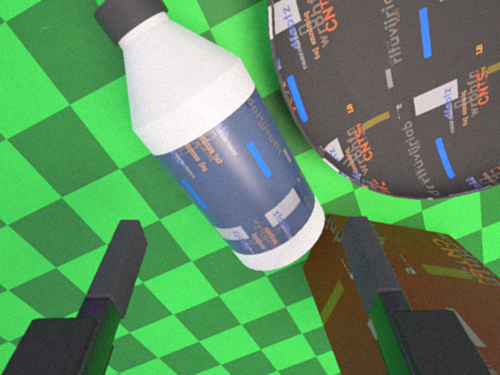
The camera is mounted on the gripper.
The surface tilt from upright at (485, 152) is 63 degrees.
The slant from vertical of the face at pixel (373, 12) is 90 degrees.
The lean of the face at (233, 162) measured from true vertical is 78 degrees.
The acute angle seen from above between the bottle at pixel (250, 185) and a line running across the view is 60 degrees.
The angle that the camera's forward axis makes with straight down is 29 degrees.
